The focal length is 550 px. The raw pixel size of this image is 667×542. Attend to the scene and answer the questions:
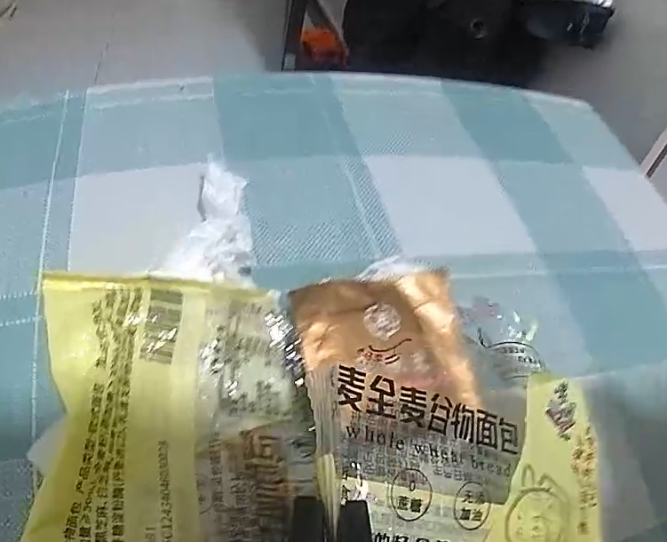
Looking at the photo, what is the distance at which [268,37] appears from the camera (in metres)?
1.281

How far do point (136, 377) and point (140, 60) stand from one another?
3.890 feet

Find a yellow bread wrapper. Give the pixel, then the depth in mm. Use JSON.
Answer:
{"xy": [150, 453], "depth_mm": 136}

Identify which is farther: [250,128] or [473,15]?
[473,15]

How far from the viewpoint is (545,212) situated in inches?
11.35

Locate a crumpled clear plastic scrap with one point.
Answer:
[221, 222]

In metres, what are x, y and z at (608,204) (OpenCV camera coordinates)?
(0.169, -0.048, 0.308)

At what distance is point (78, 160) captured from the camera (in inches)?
10.02

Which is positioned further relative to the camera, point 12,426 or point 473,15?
point 473,15

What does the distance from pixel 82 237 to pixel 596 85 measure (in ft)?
1.495

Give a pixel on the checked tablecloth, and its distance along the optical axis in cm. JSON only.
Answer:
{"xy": [416, 178], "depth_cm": 28.4}

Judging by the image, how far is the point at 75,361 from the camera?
13.8cm

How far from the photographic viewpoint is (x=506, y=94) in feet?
1.204

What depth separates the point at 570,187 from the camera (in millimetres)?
310

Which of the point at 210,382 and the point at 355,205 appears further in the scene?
the point at 355,205

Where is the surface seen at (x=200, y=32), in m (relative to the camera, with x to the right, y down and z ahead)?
(-0.324, -0.615, 1.264)

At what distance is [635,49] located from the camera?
40.2cm

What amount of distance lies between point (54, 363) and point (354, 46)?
0.570 m

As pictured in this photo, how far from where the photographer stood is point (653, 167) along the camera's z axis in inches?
16.71

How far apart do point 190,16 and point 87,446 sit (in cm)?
144.0
